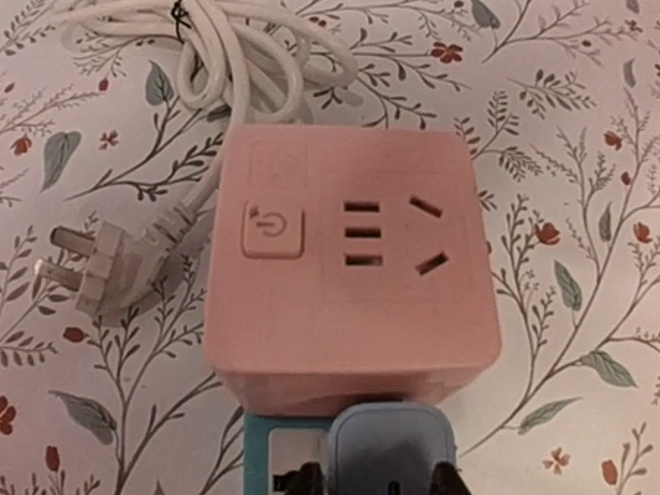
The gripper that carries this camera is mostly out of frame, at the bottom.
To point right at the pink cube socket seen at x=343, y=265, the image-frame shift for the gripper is up.
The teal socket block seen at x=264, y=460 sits 5.1cm from the gripper's fingertips.
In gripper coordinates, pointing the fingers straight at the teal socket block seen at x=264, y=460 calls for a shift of 3.2cm left and 2.7cm down.
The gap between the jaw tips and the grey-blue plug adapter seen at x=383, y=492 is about 0.3cm.
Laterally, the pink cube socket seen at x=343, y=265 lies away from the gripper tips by 0.7cm left.
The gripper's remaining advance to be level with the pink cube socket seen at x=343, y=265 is 2.6cm.
